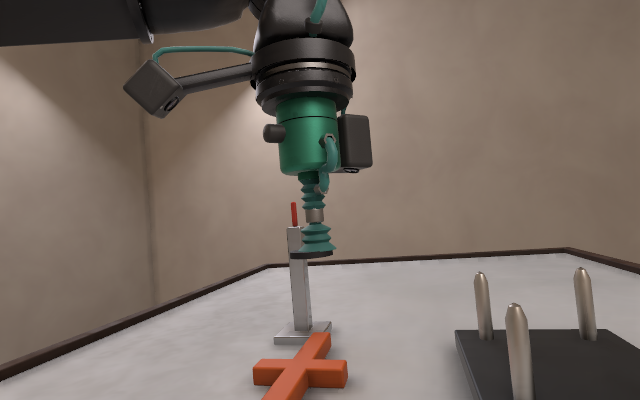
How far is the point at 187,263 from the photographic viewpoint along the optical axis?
2.422m

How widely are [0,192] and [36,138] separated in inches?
13.01

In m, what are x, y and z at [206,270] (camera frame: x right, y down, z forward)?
(-0.765, 0.475, 2.385)

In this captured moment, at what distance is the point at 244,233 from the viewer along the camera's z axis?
232.3cm

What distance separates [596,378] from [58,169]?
2295 millimetres

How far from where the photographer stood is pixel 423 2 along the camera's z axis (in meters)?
2.075

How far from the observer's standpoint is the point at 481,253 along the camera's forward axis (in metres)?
0.902

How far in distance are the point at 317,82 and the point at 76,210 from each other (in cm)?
221.7

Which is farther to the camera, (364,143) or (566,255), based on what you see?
(566,255)

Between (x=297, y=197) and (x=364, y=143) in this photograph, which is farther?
(x=297, y=197)

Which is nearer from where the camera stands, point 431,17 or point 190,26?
point 190,26

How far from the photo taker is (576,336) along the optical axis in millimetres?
305

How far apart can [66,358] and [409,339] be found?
0.396 metres

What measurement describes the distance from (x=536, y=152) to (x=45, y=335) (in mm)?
2684

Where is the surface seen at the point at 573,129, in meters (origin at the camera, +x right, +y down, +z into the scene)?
(1.339, -0.372, 1.870)

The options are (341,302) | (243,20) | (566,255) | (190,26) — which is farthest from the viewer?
(243,20)

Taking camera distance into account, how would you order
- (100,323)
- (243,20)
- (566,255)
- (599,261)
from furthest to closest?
1. (243,20)
2. (100,323)
3. (566,255)
4. (599,261)

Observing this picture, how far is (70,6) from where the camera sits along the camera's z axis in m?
0.190

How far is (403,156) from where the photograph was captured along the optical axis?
2.083 m

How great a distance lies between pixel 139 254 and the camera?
93.66 inches

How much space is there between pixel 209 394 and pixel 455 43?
2.206 m

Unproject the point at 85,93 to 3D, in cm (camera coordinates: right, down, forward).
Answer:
(-138.4, -62.8, 208.9)

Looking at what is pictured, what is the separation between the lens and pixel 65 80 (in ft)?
6.467
